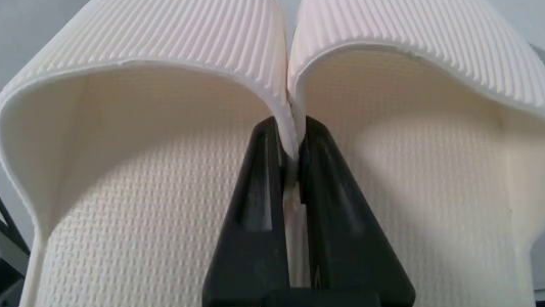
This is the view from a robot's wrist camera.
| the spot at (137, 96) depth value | 14.4 cm. |
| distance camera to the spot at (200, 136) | 14.5 cm. |
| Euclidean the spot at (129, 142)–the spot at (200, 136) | 3.0 cm. |
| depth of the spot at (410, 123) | 14.1 cm. |
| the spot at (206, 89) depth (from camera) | 14.5 cm. |
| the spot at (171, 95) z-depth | 14.5 cm. |
